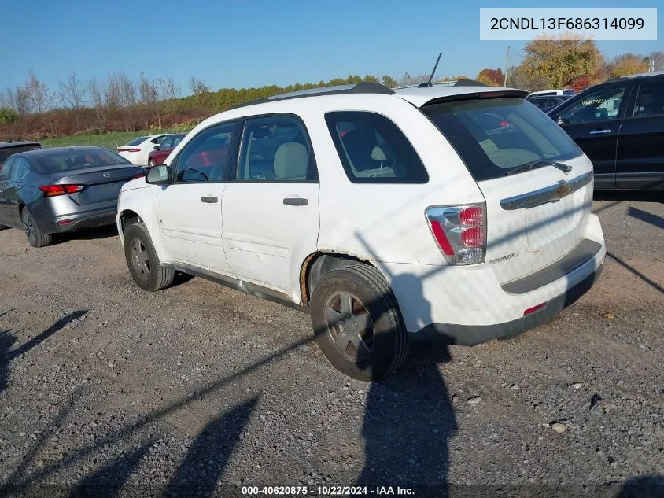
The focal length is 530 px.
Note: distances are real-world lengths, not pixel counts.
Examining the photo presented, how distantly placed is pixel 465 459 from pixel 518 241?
1.18 metres

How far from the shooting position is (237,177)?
407 cm

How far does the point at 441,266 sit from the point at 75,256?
6.17 metres

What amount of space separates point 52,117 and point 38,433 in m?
48.7

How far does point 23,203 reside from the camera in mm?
8059

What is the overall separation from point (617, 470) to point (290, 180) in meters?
2.48

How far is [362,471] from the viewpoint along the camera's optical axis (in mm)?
2639

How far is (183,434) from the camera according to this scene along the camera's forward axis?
10.0 ft

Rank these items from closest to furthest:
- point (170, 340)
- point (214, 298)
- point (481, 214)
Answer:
1. point (481, 214)
2. point (170, 340)
3. point (214, 298)

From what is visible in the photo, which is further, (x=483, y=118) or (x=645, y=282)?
(x=645, y=282)

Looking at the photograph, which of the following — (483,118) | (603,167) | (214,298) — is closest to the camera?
(483,118)

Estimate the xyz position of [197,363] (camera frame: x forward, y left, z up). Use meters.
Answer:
(3.91, 0.99, -0.84)

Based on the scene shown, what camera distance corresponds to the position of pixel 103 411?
3354 millimetres

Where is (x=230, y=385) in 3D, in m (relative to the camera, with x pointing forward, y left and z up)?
(3.55, 0.67, -0.91)

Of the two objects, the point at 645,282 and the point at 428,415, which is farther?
the point at 645,282

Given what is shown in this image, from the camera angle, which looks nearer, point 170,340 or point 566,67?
point 170,340

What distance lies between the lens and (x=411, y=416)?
9.96 ft

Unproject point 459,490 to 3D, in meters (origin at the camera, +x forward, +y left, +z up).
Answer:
(2.46, -0.59, -1.12)

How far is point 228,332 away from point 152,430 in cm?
135

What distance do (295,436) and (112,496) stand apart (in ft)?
3.13

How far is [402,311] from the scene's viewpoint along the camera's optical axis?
3069 mm

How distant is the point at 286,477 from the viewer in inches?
105

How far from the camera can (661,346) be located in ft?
11.6
